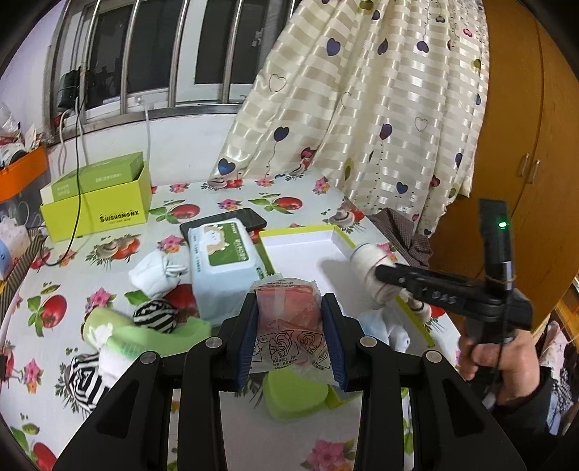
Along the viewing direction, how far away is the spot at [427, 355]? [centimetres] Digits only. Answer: 6.4
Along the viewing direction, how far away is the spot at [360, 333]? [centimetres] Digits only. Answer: 8.4
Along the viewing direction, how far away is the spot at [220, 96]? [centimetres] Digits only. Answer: 49.9
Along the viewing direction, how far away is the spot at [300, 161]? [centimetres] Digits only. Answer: 62.4
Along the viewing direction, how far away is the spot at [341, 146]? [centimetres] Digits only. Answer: 63.4
